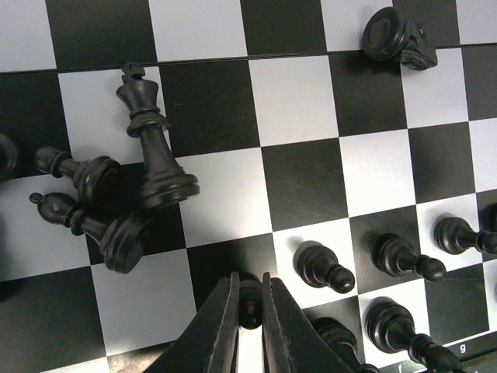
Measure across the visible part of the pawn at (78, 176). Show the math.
Actual size ≈ 2.3 cm
Edges: (40, 170), (118, 184)
Apparent size = sqrt((118 - 40)^2 + (184 - 170)^2) = 79 px
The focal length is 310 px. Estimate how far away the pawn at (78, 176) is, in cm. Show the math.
Distance = focal length * actual size / apparent size = 310 * 2.3 / 79 = 9.0 cm
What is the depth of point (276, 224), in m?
0.11
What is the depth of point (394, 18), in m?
0.11
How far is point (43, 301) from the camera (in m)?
0.10
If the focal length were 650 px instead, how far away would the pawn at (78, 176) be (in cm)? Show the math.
Distance = focal length * actual size / apparent size = 650 * 2.3 / 79 = 18.9 cm
